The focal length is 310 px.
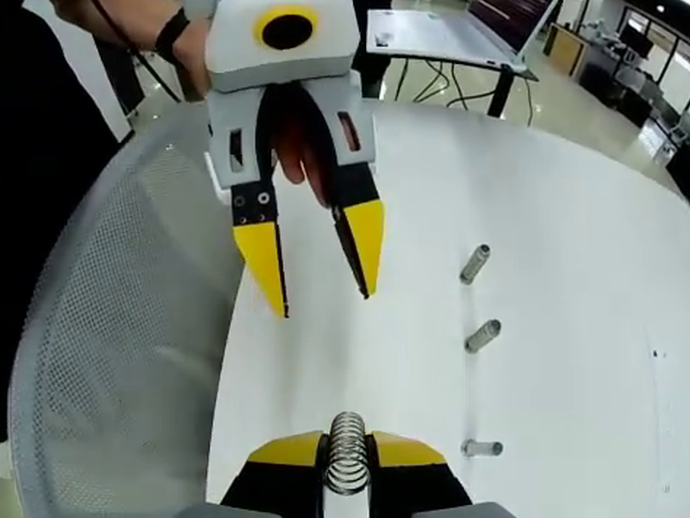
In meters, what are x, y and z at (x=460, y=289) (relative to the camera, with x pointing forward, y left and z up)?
(0.321, -0.126, -0.031)

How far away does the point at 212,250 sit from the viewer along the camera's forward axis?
1.131 feet

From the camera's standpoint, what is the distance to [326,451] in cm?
9.7

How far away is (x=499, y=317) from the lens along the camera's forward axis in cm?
30.3

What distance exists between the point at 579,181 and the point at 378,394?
540mm

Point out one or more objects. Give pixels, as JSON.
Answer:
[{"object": "spring", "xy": [347, 470]}]

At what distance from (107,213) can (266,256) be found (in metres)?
0.199

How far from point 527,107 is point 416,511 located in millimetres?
3077

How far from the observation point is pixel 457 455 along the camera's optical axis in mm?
226

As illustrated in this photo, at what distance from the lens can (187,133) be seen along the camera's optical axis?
11.40 inches

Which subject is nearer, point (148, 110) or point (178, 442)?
point (178, 442)

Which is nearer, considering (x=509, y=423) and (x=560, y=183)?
(x=509, y=423)

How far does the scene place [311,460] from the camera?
0.080 meters

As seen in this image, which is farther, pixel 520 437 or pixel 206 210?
pixel 206 210

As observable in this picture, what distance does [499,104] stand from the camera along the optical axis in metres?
0.626

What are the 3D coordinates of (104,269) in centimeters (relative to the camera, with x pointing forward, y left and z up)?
(22.0, 21.9, -0.1)

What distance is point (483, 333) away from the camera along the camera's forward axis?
248 millimetres

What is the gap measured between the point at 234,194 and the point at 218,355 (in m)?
0.286
